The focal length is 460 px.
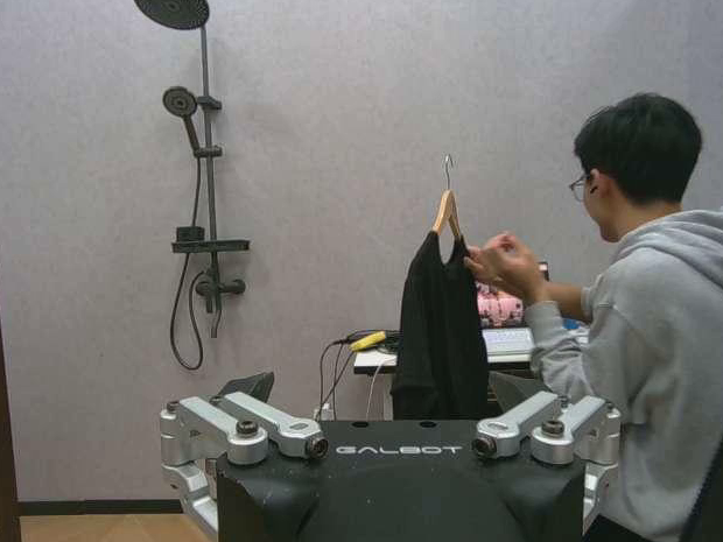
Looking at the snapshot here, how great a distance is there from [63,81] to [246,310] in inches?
47.49

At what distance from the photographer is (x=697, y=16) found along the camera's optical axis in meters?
1.66

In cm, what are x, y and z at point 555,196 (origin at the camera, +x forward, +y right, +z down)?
(176.3, 74.9, -28.8)

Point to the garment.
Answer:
[442,331]

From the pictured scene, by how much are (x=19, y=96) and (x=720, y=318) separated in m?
2.42

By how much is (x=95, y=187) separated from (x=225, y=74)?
2.332ft

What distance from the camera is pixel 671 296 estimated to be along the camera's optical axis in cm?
65.5

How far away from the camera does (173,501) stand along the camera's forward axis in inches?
73.32

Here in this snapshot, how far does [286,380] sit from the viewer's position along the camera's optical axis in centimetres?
185.4

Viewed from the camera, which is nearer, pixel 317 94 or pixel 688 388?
pixel 688 388

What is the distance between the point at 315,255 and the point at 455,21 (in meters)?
1.05

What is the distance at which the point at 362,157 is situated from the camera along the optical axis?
180.0cm

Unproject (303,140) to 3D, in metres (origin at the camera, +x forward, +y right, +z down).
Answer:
(1.811, -0.227, -0.516)

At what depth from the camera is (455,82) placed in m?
1.77

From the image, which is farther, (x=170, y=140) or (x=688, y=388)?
(x=170, y=140)

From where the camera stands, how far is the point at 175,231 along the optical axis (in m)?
1.86

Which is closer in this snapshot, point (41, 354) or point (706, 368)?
point (706, 368)

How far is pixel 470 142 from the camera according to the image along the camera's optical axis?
1.77 metres
